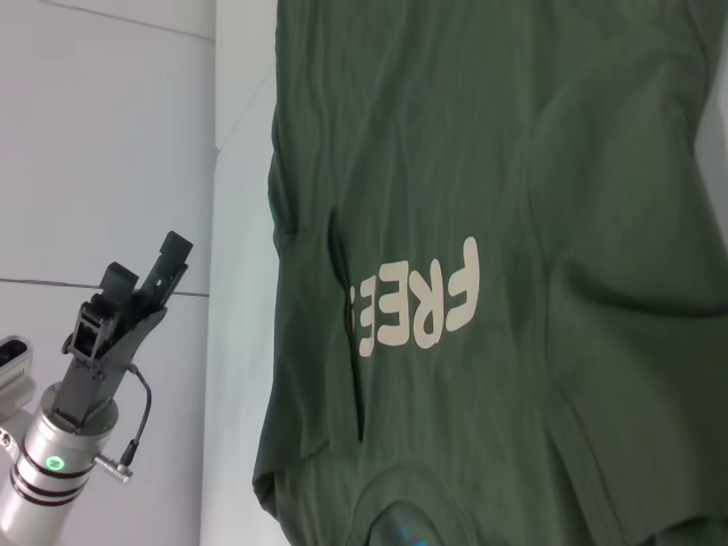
measured depth of point (x=197, y=239) - 39.3 in
farther from lens, point (x=311, y=114) or point (x=655, y=207) - Point (x=311, y=114)
depth of point (x=705, y=372) - 9.0 in
point (x=502, y=390) depth - 13.1 in
point (x=135, y=135) depth estimate - 38.4 in
Euclidean distance point (x=197, y=239) to point (x=705, y=372) - 33.6 in
